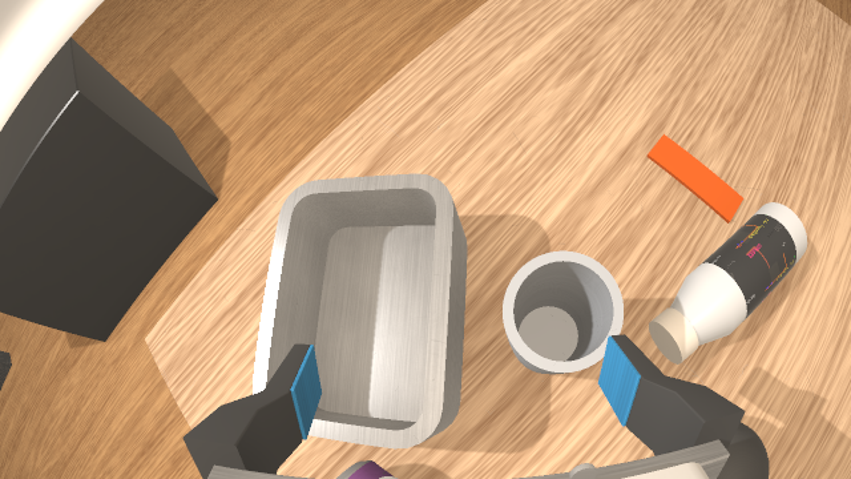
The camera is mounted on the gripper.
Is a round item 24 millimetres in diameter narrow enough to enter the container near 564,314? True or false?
True.
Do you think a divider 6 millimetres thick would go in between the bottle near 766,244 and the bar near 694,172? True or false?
True.
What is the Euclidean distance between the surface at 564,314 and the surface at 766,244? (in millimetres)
132
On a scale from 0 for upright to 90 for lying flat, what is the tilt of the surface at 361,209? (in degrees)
0
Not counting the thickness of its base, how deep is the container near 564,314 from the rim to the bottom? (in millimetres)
83
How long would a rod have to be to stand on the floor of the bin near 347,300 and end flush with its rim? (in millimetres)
52
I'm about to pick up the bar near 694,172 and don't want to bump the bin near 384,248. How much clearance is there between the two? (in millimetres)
143
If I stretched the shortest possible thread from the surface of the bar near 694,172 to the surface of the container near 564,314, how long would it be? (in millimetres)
121
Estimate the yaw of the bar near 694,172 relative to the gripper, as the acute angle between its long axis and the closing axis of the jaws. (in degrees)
48
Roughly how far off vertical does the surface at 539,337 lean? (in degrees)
90
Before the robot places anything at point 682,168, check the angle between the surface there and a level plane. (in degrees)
0
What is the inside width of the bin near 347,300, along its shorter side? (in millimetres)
86
